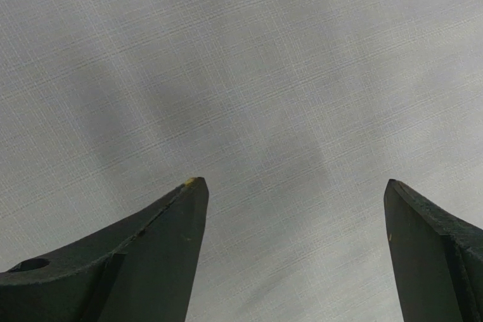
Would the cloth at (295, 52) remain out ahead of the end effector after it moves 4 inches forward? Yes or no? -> No.
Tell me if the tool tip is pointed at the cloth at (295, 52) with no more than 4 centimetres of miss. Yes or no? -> Yes.
